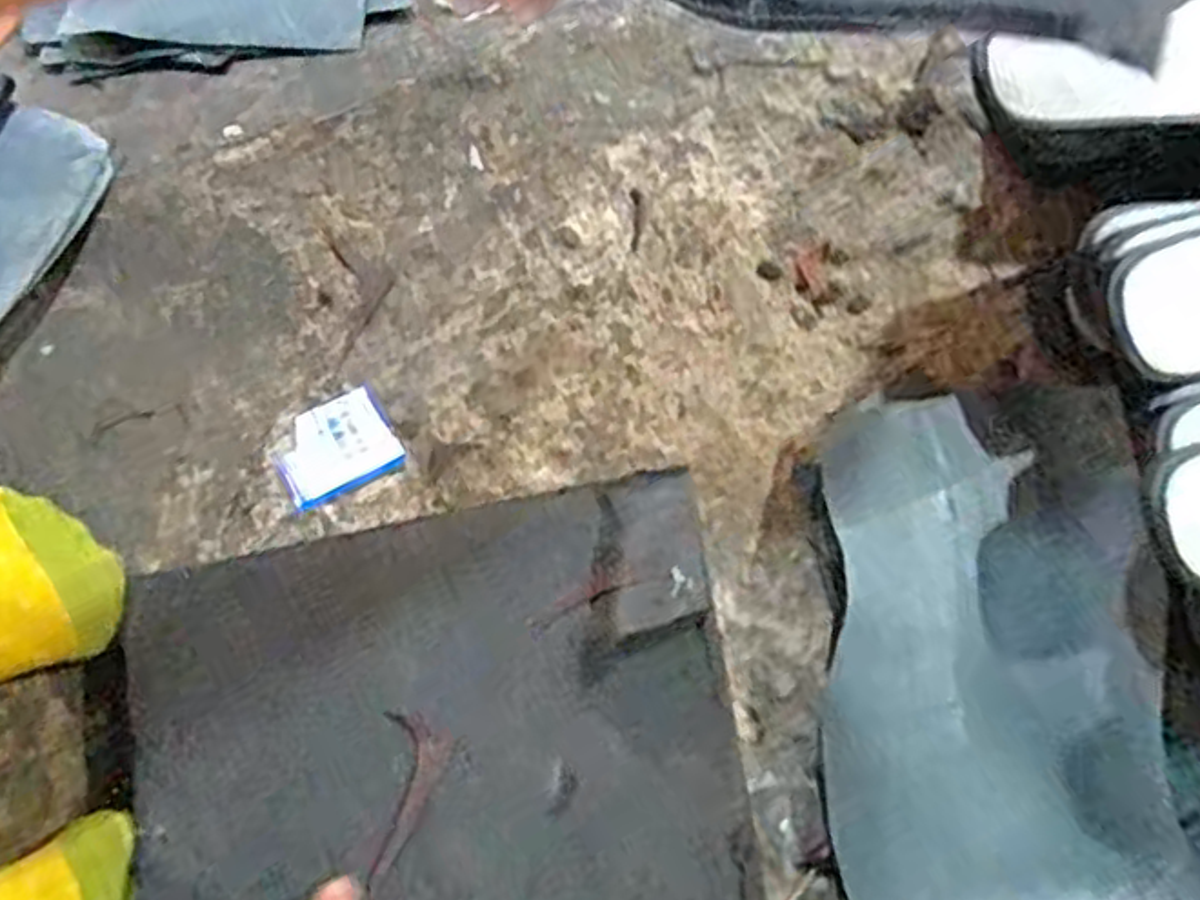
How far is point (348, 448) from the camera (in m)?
0.575
